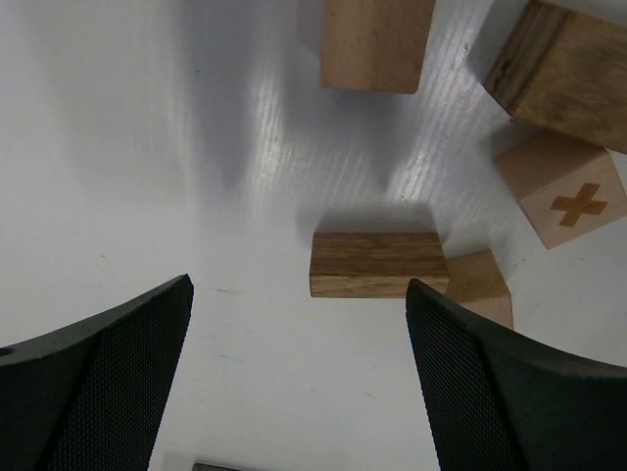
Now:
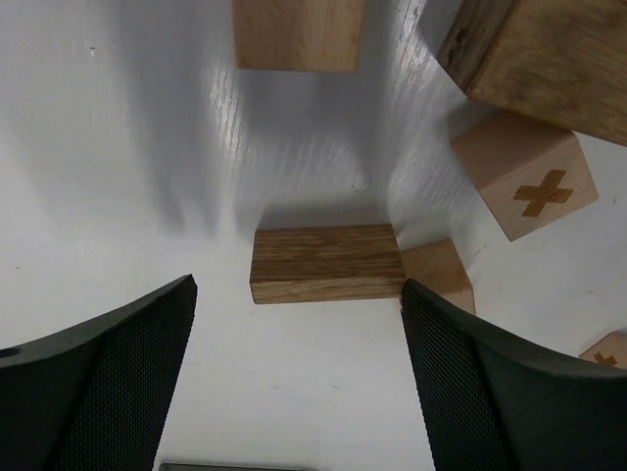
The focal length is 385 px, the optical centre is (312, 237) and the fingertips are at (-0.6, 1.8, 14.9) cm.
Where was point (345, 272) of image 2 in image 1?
[395, 271]
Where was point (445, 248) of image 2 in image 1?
[485, 259]
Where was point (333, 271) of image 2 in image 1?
[384, 270]
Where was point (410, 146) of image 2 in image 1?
[456, 162]
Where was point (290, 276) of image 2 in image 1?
[345, 272]
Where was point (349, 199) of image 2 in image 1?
[398, 209]
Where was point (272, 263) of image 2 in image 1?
[329, 260]
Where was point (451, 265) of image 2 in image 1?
[490, 274]
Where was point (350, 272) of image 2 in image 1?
[399, 271]
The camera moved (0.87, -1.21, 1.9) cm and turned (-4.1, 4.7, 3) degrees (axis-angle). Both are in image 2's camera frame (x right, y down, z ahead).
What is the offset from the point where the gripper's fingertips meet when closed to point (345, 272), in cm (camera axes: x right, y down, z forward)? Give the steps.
Same point in image 1: (395, 271)
Lens distortion: small
With the camera's turn undone = (395, 271) rotated by (4.1, -4.7, -3) degrees = (363, 240)
Parallax in y = 240 − 272 = -32 px
Pixels from centre = 240 − 237 = 3 px
Depth = (focal length × move down − pixels from centre × move ahead) / parallax = (385 × (-1.21) − 3 × 1.9) / (-32) = (-465.85 − 5.7) / (-32) = -471.55 / (-32) = 14.7 cm
Right of the camera = (x − centre x) × depth / focal length = (345 − 312) × 14.7 / 385 = 1.3 cm
Down from the camera = (y − centre y) × depth / focal length = (272 − 237) × 14.7 / 385 = 1.3 cm
From the fingertips = (right, down, depth) − fingertips = (1.3, 1.3, 14.7) − (-0.6, 1.8, 14.9) = (1.9, -0.5, -0.2) cm
Would the fingertips close on that exact spot? yes
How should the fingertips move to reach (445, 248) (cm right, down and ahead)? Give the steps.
Same point in image 1: (485, 259)
Lens distortion: small
With the camera's turn undone = (485, 259) rotated by (4.1, -4.7, -3) degrees = (448, 223)
Parallax in y = 223 − 248 = -25 px
Pixels from centre = 223 − 237 = -14 px
Depth = (focal length × move down − pixels from centre × move ahead) / parallax = (385 × (-1.21) − (-14) × 1.9) / (-25) = (-465.85 − (-26.6)) / (-25) = -439.25 / (-25) = 17.6 cm
Right of the camera = (x − centre x) × depth / focal length = (445 − 312) × 17.6 / 385 = 6.1 cm
Down from the camera = (y − centre y) × depth / focal length = (248 − 237) × 17.6 / 385 = 0.5 cm
From the fingertips = (right, down, depth) − fingertips = (6.1, 0.5, 17.6) − (-0.6, 1.8, 14.9) = (6.7, -1.3, 2.7) cm
Would the fingertips close on that exact spot? no
